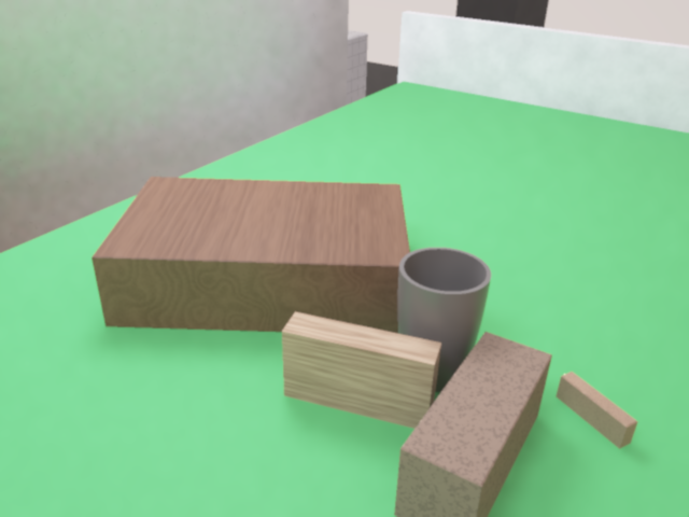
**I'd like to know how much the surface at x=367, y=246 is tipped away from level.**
0 deg

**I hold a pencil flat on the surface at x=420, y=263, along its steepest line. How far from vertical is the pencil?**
1 deg

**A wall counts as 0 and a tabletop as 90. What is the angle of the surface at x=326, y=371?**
0 deg

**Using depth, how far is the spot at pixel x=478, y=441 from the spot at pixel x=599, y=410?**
11.8 centimetres

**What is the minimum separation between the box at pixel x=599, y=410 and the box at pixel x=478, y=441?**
2.4 centimetres

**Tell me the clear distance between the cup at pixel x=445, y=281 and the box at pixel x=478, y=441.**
0.5 centimetres

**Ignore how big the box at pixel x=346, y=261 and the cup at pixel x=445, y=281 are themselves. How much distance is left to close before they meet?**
1.5 centimetres

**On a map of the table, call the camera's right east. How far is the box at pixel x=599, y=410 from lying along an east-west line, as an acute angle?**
60 deg

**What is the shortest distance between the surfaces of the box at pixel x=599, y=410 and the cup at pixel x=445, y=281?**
5.9 centimetres

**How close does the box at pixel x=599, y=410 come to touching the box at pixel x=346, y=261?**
11.7 centimetres

